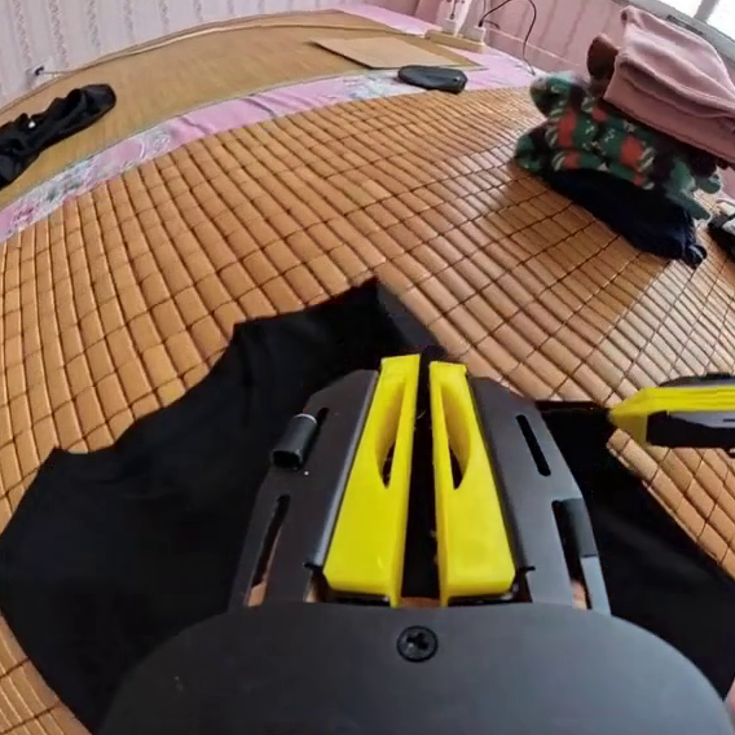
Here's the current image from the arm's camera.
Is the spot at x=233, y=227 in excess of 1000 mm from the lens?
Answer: no
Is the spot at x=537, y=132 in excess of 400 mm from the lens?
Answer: yes
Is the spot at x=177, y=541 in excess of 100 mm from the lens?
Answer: yes
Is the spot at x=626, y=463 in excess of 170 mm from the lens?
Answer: yes
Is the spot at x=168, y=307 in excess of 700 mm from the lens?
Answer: no
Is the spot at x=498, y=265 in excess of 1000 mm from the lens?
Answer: no
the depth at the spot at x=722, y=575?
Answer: 266 mm
